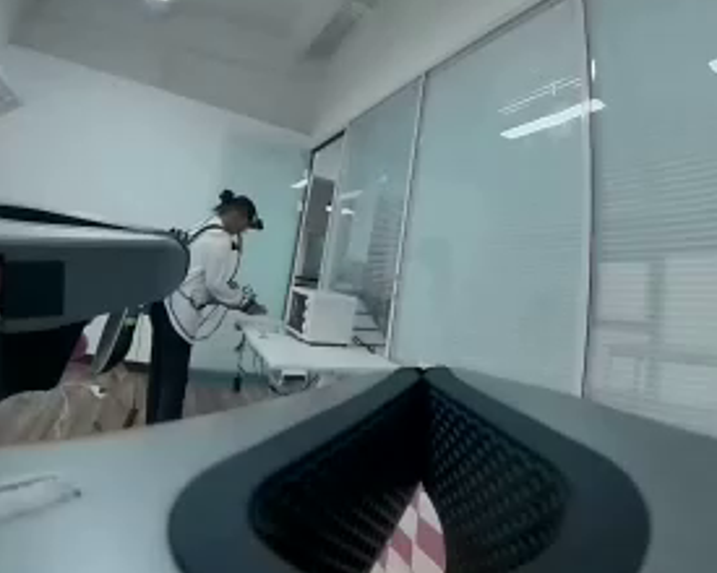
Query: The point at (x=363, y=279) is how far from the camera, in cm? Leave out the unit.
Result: 220.9
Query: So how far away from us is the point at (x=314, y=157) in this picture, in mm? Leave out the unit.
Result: 3454
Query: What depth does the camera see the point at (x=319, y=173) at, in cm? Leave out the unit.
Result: 334.4
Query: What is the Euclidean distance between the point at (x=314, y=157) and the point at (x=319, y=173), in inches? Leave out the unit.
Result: 8.7
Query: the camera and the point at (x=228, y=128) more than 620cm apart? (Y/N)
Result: N
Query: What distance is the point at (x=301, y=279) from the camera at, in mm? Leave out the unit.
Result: 3406
